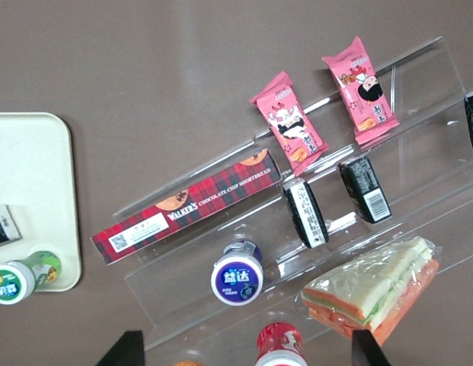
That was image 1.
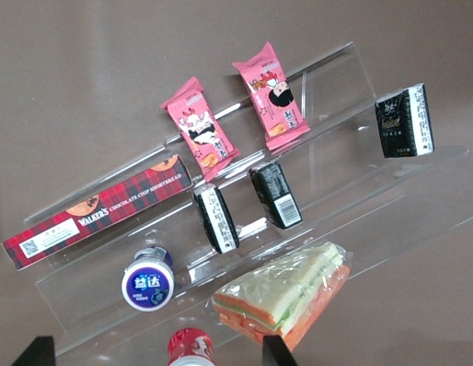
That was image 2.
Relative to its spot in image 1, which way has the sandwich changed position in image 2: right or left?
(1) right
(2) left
2
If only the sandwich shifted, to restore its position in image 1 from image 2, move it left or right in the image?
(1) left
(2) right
2
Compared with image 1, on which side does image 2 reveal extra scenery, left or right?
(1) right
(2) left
1
